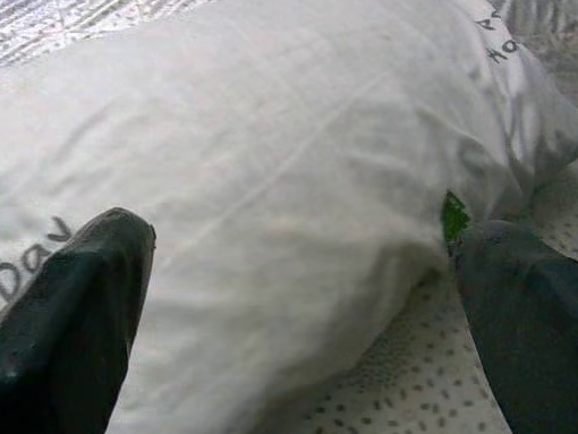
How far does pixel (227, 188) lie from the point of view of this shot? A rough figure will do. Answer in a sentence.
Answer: From where the picture was taken, pixel (227, 188) is about 28 centimetres away.
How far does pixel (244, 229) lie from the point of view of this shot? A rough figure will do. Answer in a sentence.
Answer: From where the picture was taken, pixel (244, 229) is about 28 centimetres away.
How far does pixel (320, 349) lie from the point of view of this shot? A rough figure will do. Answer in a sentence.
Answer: From where the picture was taken, pixel (320, 349) is about 29 centimetres away.
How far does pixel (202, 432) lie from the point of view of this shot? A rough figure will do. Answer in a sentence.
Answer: From where the picture was taken, pixel (202, 432) is about 24 centimetres away.
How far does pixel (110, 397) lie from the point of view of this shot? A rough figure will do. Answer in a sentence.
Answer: From where the picture was taken, pixel (110, 397) is about 8 centimetres away.
